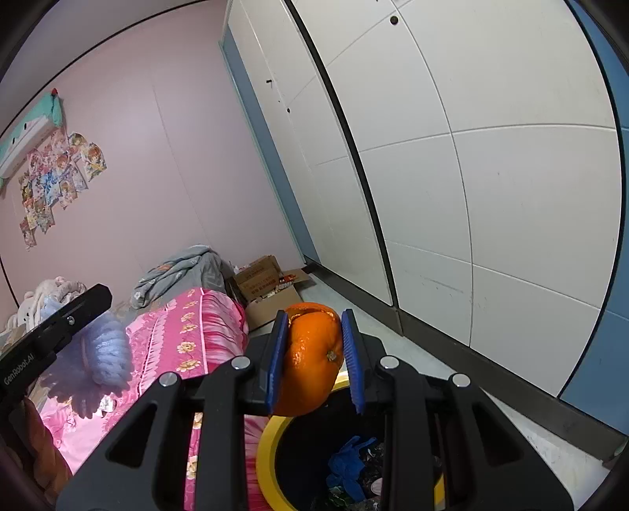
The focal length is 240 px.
Camera-to-yellow-rimmed bin at pixel (264, 451) range, in inches?
Somewhere near 9.8 in.
Which of the hollow orange peel at pixel (312, 360) and the point at (357, 252) is at the front, depth-wise?
I'd say the hollow orange peel at pixel (312, 360).
Pick the nearer of the point at (249, 306) and the point at (488, 123).
Going with the point at (488, 123).
Depth estimate for the point at (390, 400), please. I need it in inches.
Looks like 2.6 in.
quick check: the point at (230, 283) or the point at (255, 101) closer to cam?
The point at (255, 101) sits closer.
Distance from the point at (357, 252) to the yellow-rimmed bin at pixel (264, 451), in inches?
Close to 36.1 in.
From the camera, how far is the point at (413, 121), in inches?
The point at (413, 121) sits about 18.7 in away.
